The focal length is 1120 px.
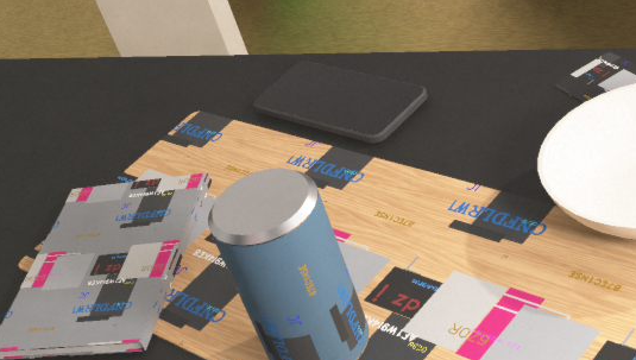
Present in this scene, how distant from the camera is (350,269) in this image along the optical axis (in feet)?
2.487

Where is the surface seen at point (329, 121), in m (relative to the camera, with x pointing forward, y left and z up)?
(0.893, -0.009, 0.046)

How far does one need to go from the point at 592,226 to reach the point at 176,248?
30.1 cm

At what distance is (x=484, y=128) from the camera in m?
0.841

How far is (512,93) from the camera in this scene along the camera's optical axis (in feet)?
2.840

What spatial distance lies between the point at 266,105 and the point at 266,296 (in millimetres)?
328

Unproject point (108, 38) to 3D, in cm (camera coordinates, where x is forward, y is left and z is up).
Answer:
(281.4, 52.6, 35.6)

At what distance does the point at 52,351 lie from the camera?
0.774 metres

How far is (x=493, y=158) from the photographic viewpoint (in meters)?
0.810

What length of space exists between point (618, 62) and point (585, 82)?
32 millimetres

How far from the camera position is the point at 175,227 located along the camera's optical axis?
837mm

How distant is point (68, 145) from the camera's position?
1001mm

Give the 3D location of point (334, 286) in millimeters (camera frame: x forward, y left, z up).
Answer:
(652, -10, -62)

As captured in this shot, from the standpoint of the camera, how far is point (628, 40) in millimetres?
2147

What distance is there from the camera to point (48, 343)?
0.773 m

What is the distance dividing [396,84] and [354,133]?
63mm
